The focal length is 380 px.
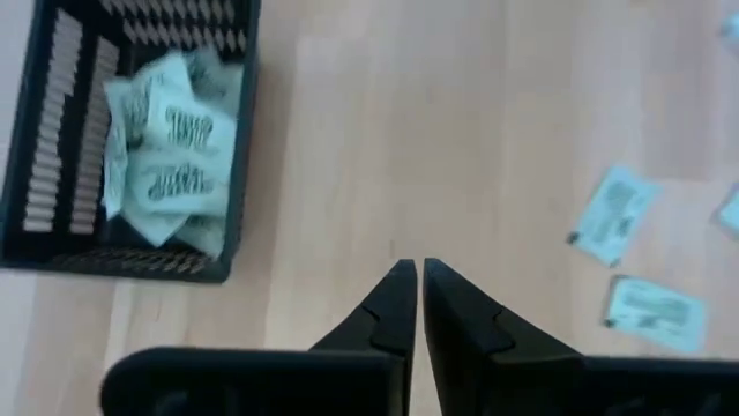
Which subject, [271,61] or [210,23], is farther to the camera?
[271,61]

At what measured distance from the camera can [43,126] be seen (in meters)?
0.191

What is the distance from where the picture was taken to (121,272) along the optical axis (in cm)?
17.7

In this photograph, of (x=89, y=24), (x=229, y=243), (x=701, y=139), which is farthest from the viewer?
(x=701, y=139)

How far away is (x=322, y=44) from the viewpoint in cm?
24.6

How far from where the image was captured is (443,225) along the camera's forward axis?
0.237m

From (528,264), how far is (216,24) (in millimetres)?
238

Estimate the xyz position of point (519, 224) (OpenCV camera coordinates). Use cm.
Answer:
(9.3, 0.8, 23.8)

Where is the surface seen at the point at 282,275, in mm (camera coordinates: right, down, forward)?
(-56, 39, 230)

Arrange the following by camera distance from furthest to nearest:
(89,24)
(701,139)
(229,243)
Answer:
(701,139) → (89,24) → (229,243)

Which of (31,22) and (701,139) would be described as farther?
(701,139)

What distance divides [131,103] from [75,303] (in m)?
0.126

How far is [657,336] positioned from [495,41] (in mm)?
218

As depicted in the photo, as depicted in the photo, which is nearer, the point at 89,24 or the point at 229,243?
the point at 229,243

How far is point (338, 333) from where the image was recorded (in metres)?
0.064

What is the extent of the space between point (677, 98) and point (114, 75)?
36.7cm

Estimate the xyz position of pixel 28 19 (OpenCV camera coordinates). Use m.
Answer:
(-0.223, -0.125, 0.241)

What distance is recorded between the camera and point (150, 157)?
194 mm

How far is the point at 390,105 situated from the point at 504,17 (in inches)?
3.93

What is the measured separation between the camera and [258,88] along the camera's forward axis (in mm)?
241

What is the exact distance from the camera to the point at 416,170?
0.240 m

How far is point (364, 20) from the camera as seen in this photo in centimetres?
24.9

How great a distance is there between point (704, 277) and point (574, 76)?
0.155 m
